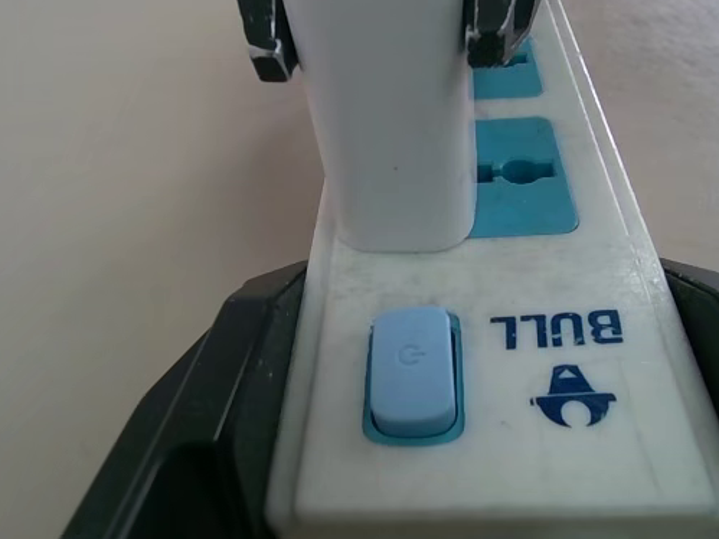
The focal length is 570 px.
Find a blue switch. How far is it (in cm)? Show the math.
Pixel: (411, 368)
Endpoints: (412, 309), (412, 437)
Size in pixels = 437 - 309 = 128 px
True size ~ 1.8 cm
Distance from the camera = focal length * true size / size in pixels = 570 * 1.8 / 128 = 8.0 cm
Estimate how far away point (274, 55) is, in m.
0.066
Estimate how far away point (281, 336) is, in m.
0.079
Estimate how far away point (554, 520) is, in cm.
6.5
